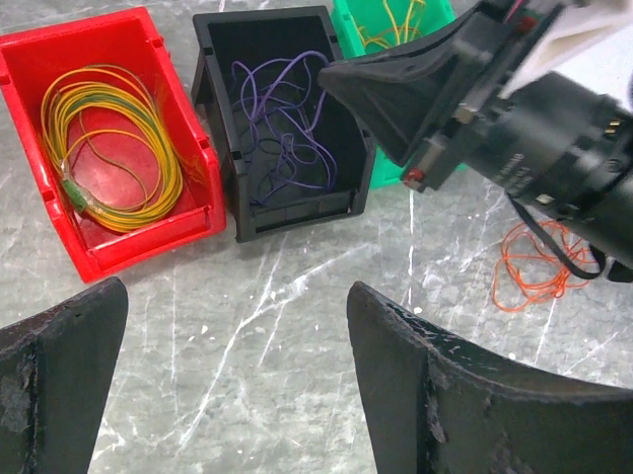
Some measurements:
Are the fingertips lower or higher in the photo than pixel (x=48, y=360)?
Higher
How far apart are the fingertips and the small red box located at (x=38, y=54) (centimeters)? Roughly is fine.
Approximately 28 cm
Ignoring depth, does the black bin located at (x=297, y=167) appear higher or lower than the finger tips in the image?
Higher
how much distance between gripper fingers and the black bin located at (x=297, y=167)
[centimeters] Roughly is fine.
Approximately 28 cm
